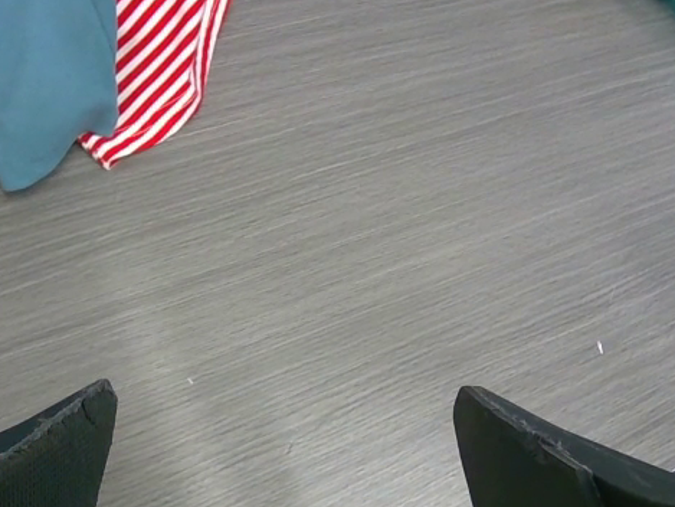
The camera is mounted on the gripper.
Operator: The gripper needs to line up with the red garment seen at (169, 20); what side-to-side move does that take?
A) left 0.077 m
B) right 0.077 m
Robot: A
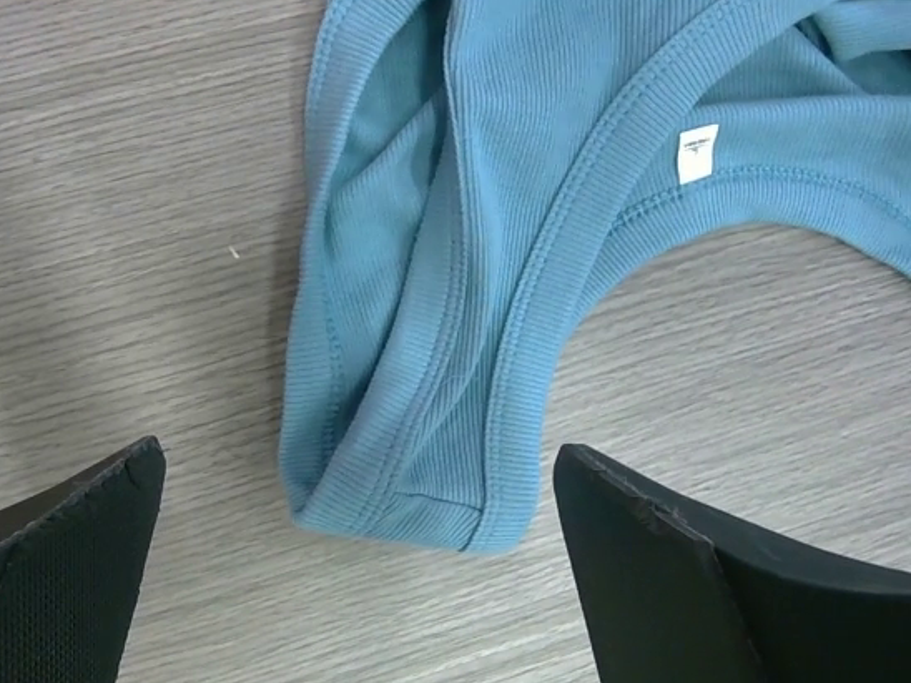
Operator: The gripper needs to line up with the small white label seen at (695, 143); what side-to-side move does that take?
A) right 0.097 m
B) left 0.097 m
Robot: A
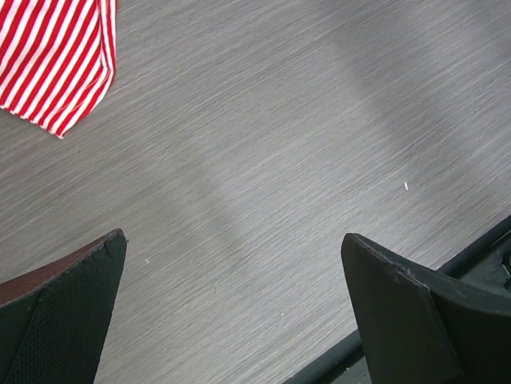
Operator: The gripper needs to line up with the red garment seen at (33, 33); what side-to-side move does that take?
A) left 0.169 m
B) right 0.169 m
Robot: A
